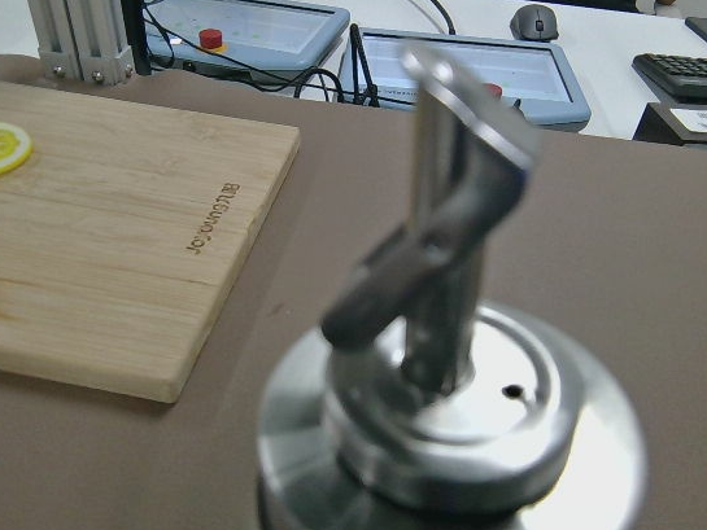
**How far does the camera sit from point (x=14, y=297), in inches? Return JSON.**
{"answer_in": 11.8}

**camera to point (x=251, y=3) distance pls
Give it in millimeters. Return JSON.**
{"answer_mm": 880}

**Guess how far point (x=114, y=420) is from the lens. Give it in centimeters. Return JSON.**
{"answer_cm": 27.1}

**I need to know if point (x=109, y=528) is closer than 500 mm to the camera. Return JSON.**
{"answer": true}

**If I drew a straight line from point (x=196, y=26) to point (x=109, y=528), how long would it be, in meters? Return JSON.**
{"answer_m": 0.718}

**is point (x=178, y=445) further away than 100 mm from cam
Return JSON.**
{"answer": true}

